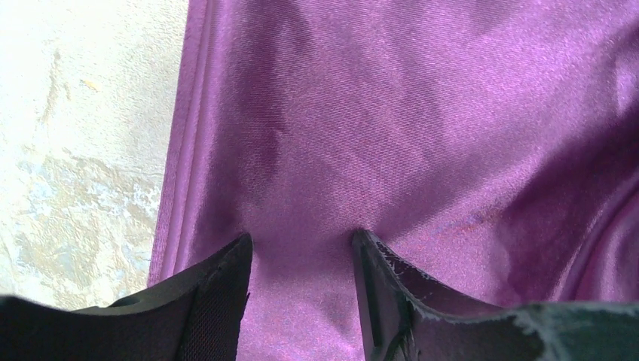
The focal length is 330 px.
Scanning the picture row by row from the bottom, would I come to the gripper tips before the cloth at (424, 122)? Yes.
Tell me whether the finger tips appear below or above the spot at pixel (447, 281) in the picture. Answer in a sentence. The finger tips appear above the spot at pixel (447, 281) in the picture.
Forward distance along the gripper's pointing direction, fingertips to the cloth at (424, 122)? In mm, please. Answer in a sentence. Only counting the approach direction, the cloth at (424, 122) is forward of the fingertip plane by 26 mm.
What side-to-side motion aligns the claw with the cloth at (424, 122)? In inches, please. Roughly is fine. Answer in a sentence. The sideways correction needed to align the end effector with the cloth at (424, 122) is 2 in right.
